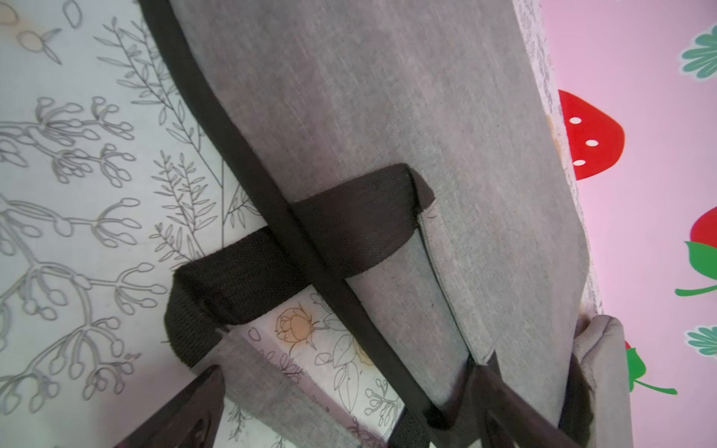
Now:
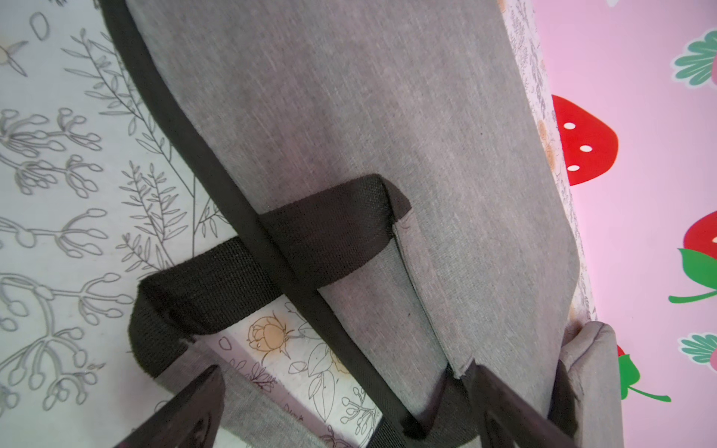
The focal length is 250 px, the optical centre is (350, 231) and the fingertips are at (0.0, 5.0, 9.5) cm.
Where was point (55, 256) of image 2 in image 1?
[92, 245]
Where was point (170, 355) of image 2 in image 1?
[205, 344]
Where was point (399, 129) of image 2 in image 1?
[423, 119]
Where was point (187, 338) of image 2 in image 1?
[221, 328]
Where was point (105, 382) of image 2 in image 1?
[141, 372]
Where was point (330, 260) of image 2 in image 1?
[358, 250]
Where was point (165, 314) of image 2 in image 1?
[201, 303]
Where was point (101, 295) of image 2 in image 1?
[136, 284]
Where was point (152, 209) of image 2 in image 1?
[183, 199]
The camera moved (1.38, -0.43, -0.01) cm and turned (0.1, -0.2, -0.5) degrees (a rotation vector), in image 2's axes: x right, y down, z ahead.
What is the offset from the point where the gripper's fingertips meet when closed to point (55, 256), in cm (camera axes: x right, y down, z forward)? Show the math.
Match in image 1: (92, 245)
Lens distortion: small
With the camera's turn undone = (92, 245) rotated by (-0.1, 0.2, 0.5) degrees = (94, 243)
Disparity in x = 94 - 55 = 39 px
Pixels from centre = 94 - 350 = -256 px
Depth = (focal length × move right - pixels from centre × move ahead) / disparity = (250 × 1.38 - (-256) × (-0.01)) / 39 = (345 - 2.56) / 39 = 342.44 / 39 = 8.8 cm
Right of the camera = (x - centre x) × depth / focal length = (55 - 350) × 8.8 / 250 = -10.4 cm
Down from the camera = (y - centre y) × depth / focal length = (256 - 231) × 8.8 / 250 = 0.9 cm
From the fingertips = (right, down, depth) - fingertips = (-10.4, 0.9, 8.8) - (0.0, 5.0, 9.5) = (-10.4, -4.1, -0.7) cm
Between the fingers? no
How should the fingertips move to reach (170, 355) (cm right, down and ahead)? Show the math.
Match in image 1: (205, 344)
Lens distortion: small
With the camera's turn undone = (205, 344) rotated by (-0.1, 0.2, 0.5) degrees = (205, 343)
Disparity in x = 205 - 170 = 35 px
Pixels from centre = 205 - 350 = -145 px
Depth = (focal length × move right - pixels from centre × move ahead) / disparity = (250 × 1.38 - (-145) × (-0.01)) / 35 = (345 - 1.45) / 35 = 343.55 / 35 = 9.8 cm
Right of the camera ≈ -7.1 cm
Down from the camera ≈ 4.5 cm
From the fingertips = (right, down, depth) - fingertips = (-7.1, 4.5, 9.8) - (0.0, 5.0, 9.5) = (-7.1, -0.5, 0.3) cm
Between the fingers? no
